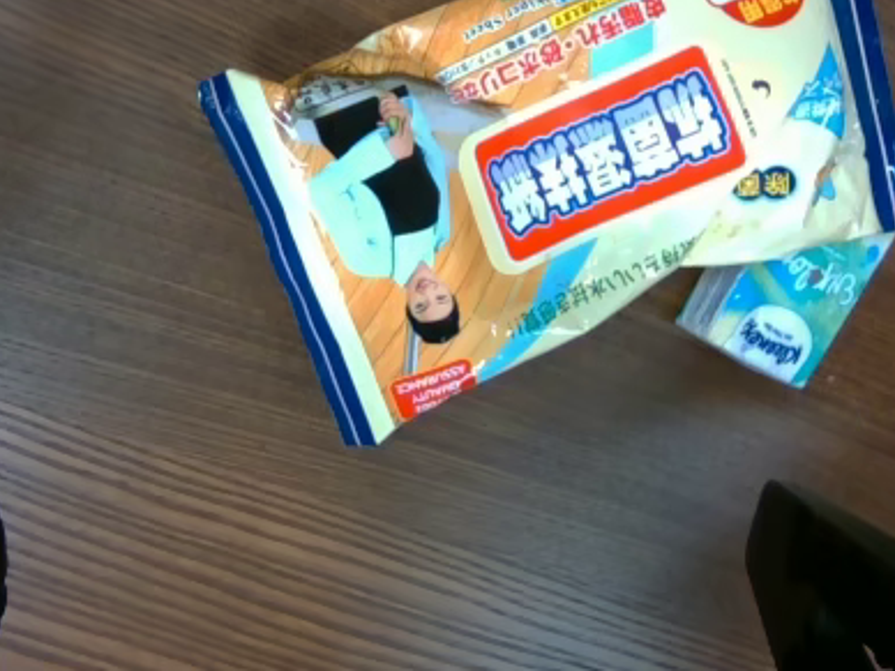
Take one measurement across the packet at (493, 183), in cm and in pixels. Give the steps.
True size ≈ 21.7 cm
Edge pixels: (277, 267), (877, 34)
Size in pixels = √((877 − 277)² + (267 − 34)²) = 644 px
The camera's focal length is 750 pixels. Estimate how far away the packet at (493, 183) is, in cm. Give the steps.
Distance = focal length × true size / size in pixels = 750 × 21.7 / 644 = 25.3 cm
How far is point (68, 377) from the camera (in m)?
0.272
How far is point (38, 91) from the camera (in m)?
0.248
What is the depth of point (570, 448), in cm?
31.1
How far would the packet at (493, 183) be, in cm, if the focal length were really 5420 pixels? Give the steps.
Distance = focal length × true size / size in pixels = 5420 × 21.7 / 644 = 182.6 cm
